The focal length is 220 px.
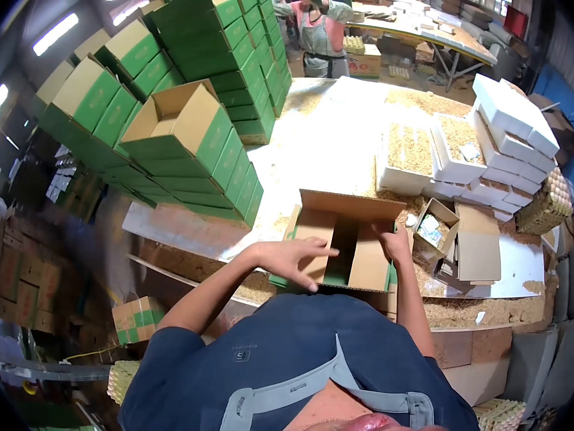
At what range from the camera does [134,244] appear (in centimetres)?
171.2

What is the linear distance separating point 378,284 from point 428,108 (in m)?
1.11

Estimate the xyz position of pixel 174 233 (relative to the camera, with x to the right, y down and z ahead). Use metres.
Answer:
(-0.514, 0.084, 0.915)

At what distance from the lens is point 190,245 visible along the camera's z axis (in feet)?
2.90

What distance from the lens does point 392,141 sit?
69.7 centimetres

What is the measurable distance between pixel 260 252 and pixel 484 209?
2.968ft

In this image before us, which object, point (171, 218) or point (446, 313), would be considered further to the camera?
point (171, 218)

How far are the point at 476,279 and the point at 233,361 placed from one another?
78.0cm

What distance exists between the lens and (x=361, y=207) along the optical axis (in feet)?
1.54

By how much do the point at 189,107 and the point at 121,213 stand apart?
6.075 ft

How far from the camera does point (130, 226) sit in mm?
959

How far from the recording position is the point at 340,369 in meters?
0.18

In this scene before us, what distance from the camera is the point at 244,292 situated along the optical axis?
35.65 inches

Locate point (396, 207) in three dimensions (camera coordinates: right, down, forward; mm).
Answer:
(247, -19, 453)

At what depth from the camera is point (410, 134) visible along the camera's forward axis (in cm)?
69.6

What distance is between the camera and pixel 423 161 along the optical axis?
2.093 ft

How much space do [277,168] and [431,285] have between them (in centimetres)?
81.1

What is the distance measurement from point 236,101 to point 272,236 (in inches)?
21.41

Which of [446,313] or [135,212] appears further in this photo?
[135,212]

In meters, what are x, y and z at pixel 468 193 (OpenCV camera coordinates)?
(0.711, -0.084, 0.645)
